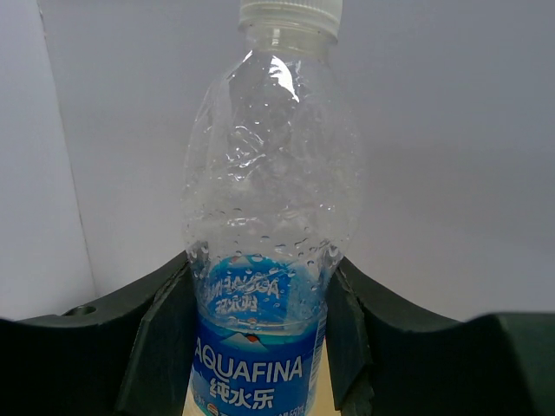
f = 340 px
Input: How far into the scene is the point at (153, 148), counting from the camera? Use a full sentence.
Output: The depth of the point at (153, 148) is 474 mm.
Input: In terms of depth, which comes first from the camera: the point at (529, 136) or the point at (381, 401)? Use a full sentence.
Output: Weighing the point at (529, 136) against the point at (381, 401) for camera distance, the nearer is the point at (381, 401).
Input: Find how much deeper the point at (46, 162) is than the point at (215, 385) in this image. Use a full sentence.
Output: Relative to the camera, the point at (46, 162) is deeper than the point at (215, 385) by 448 mm.
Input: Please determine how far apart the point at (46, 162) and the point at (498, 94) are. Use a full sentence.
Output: The distance of the point at (46, 162) from the point at (498, 94) is about 627 mm.
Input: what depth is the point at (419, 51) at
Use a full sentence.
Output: The point at (419, 51) sits 279 mm from the camera.
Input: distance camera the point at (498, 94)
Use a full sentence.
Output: The point at (498, 94) appears at a camera distance of 260 mm.
